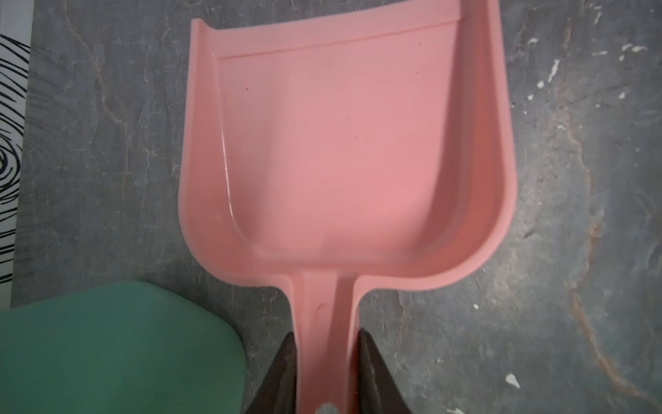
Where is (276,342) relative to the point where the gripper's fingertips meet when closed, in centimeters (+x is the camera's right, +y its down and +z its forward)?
(-4.8, 6.4, 12.3)

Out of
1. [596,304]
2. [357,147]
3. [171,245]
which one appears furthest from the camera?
[171,245]

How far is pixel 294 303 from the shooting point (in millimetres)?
86

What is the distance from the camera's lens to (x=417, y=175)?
113mm

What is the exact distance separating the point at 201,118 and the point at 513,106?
0.658 ft

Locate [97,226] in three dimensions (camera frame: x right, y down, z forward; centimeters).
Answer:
(-26.8, 1.7, 26.7)

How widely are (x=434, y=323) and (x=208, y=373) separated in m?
0.17

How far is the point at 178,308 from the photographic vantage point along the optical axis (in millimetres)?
207

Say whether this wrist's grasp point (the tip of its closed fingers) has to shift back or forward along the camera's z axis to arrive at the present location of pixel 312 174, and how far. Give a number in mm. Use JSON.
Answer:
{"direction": "forward", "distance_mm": 29}

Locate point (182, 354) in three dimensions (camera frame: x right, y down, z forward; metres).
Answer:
(-0.099, 0.091, 0.156)

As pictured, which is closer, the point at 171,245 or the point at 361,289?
the point at 361,289

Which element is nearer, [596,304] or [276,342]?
[596,304]

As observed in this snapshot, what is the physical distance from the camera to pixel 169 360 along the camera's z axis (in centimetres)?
14.7

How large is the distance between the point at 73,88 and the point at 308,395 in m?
0.39

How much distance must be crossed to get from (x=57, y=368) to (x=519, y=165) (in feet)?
0.97

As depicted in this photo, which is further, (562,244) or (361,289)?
(562,244)

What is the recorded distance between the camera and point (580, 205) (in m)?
0.15

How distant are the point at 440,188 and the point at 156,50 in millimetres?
293

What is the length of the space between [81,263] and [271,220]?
309 mm

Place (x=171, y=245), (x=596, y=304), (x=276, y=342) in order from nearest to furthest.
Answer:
(x=596, y=304), (x=276, y=342), (x=171, y=245)

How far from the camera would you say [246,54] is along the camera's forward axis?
0.416ft

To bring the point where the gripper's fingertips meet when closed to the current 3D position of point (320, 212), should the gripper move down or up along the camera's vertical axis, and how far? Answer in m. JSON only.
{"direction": "up", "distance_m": 0.050}

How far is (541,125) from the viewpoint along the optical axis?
15.8 centimetres

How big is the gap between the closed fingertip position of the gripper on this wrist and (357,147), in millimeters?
85

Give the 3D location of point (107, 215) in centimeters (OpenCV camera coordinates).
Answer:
(-25.2, 0.6, 26.2)

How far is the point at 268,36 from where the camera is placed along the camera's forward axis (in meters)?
0.12

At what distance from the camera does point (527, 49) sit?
0.16 meters
